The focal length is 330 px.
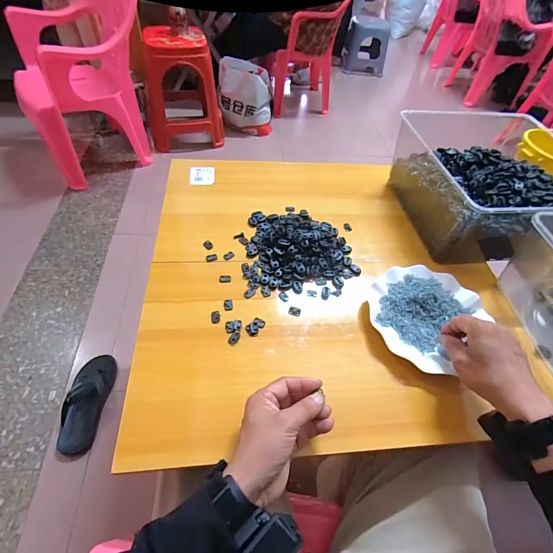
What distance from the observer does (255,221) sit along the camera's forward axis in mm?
615

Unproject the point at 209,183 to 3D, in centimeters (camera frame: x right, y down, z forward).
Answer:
(-14.0, -19.4, 67.9)

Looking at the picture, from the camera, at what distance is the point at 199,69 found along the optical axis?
4.858 feet

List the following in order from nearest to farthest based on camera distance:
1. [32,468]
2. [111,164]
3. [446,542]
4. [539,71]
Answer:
[446,542] → [32,468] → [111,164] → [539,71]

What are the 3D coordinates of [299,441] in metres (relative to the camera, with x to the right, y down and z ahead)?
(0.026, 0.187, 0.371)

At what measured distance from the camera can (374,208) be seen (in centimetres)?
69.9

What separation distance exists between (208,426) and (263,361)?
0.345ft

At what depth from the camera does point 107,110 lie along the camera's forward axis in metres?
1.365

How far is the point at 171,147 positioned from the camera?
1.642m

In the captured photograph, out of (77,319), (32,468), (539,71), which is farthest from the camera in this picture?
(539,71)

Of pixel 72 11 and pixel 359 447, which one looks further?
pixel 72 11

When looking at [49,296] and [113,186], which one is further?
[113,186]

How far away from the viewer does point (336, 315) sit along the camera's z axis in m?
0.503

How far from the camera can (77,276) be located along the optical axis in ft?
3.634

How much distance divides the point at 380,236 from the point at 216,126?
1.324 metres

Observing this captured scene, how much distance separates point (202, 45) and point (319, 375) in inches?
61.67

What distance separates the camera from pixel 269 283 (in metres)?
0.525

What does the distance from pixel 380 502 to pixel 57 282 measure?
111.7cm

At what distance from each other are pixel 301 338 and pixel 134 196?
1.240m

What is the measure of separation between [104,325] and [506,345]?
104.1 centimetres

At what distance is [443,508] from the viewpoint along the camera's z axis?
41.2 cm

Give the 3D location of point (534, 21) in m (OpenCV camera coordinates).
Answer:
(1.557, -1.542, 1.969)

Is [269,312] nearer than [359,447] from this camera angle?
No
